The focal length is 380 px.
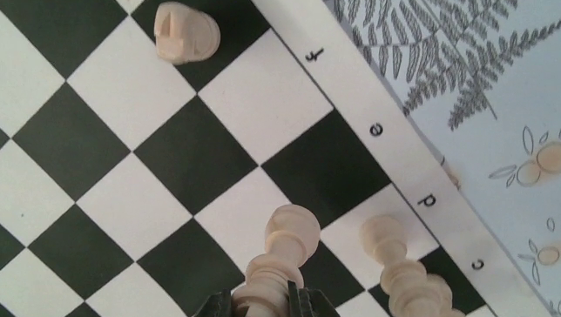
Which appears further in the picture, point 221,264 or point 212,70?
point 221,264

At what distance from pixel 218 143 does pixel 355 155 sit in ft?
0.178

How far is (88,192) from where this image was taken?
6.13 inches

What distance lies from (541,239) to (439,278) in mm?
43

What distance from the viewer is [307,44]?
0.137 meters

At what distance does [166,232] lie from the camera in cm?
16.0

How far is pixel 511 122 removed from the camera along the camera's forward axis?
0.474 ft

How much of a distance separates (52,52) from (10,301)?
12.5 centimetres

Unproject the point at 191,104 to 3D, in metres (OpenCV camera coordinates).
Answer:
(-0.035, -0.021, 0.145)

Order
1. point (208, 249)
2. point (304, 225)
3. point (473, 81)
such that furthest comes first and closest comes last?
1. point (208, 249)
2. point (473, 81)
3. point (304, 225)

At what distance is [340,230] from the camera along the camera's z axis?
15.7cm

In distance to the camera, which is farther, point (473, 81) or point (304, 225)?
point (473, 81)

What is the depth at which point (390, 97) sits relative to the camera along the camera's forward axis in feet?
0.463

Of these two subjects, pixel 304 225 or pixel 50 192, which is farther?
pixel 50 192

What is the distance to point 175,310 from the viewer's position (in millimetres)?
170

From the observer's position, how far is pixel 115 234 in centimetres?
16.1

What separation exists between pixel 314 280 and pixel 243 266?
0.032 meters

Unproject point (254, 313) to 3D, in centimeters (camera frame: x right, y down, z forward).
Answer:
(-0.6, 3.5, 8.3)

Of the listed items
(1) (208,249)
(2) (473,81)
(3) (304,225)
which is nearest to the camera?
(3) (304,225)

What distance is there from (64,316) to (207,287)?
77 mm

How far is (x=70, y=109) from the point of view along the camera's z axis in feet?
0.480

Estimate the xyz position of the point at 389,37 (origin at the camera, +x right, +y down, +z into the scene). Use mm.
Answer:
(39, -43, 138)

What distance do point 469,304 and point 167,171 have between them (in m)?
0.143
